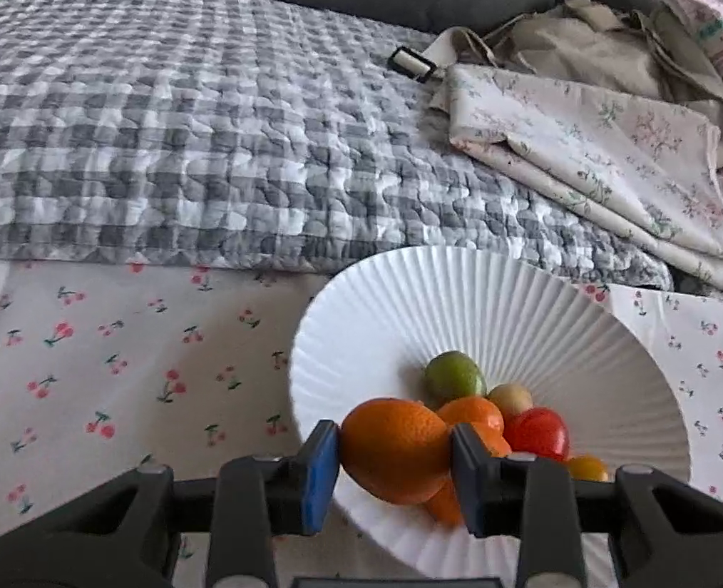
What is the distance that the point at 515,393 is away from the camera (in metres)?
0.264

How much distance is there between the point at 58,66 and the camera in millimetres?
347

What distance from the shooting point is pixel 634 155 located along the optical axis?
48.2 centimetres

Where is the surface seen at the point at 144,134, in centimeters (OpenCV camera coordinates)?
(-14.1, -10.3, 31.2)

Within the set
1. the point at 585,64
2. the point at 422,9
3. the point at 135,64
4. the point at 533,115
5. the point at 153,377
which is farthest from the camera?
the point at 422,9

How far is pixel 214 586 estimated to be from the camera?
6.1 centimetres

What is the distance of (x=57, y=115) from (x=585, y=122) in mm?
484

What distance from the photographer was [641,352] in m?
0.291

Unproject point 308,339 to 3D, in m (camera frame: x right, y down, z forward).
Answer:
(-0.025, 0.021, 0.247)

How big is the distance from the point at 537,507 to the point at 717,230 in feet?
1.546

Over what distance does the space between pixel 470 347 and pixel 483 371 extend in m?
0.016

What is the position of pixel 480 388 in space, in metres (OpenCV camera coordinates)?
(0.061, 0.048, 0.265)

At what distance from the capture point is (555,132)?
0.460m

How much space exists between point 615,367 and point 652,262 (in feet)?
0.465

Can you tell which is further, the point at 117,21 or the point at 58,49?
the point at 117,21

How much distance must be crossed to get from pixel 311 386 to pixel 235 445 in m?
0.049

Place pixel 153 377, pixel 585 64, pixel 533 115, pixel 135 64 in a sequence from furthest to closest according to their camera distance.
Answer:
pixel 585 64 → pixel 533 115 → pixel 135 64 → pixel 153 377

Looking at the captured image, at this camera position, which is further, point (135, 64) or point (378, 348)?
point (135, 64)

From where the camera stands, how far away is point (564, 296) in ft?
1.046

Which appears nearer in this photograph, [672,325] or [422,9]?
[672,325]

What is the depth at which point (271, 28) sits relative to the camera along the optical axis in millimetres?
559

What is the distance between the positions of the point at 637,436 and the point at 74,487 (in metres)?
0.287

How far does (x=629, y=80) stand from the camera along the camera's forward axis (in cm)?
53.9
